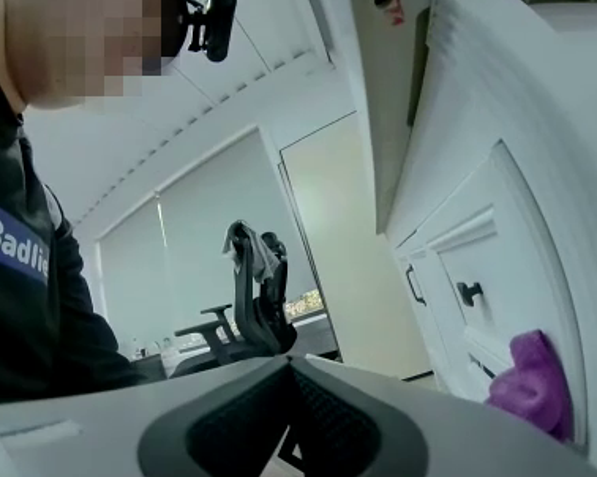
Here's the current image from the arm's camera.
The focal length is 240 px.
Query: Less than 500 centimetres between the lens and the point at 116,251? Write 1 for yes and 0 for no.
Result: 1
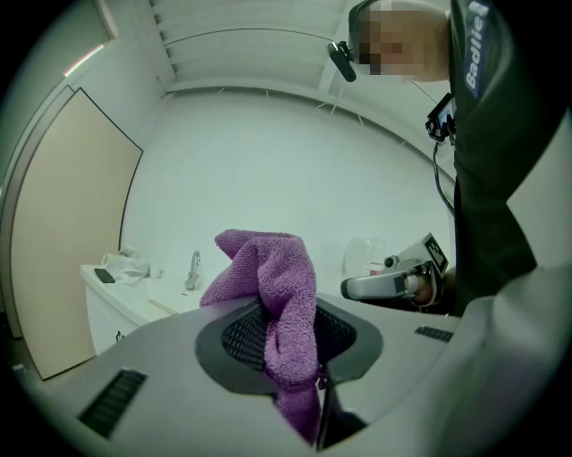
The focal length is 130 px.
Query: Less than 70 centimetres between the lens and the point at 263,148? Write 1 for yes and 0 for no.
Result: 0
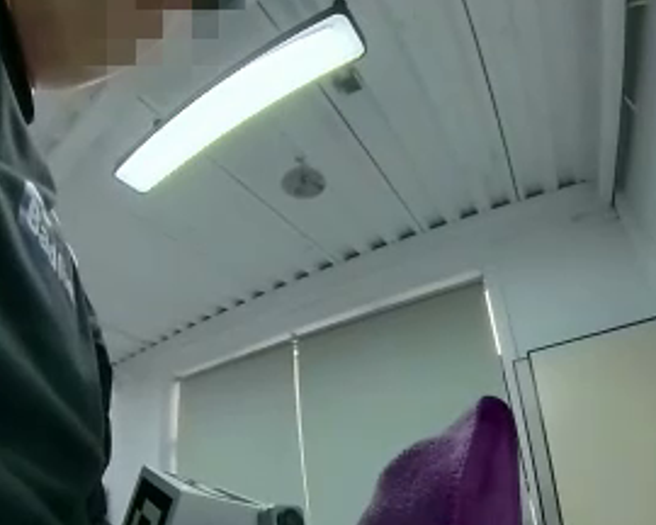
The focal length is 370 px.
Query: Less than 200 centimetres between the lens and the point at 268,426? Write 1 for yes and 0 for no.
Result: 0
